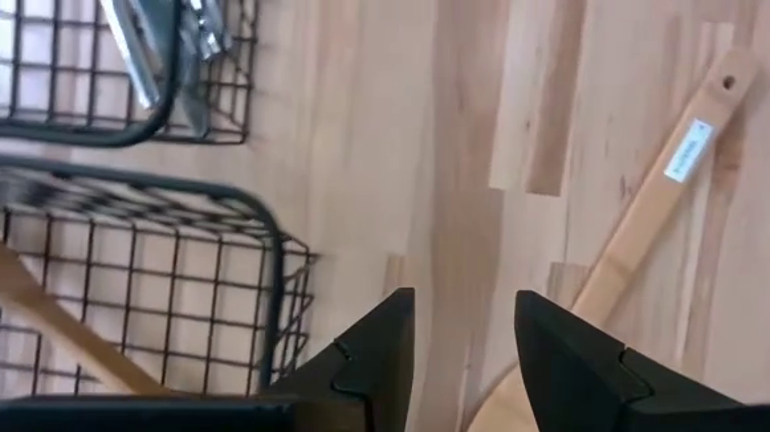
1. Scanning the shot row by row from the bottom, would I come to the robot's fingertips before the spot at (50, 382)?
No.
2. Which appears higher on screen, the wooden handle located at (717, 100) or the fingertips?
The wooden handle located at (717, 100).
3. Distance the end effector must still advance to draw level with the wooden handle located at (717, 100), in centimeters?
Roughly 17.2 centimeters.
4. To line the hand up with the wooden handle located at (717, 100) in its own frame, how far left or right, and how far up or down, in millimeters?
163 millimeters right, 49 millimeters up.
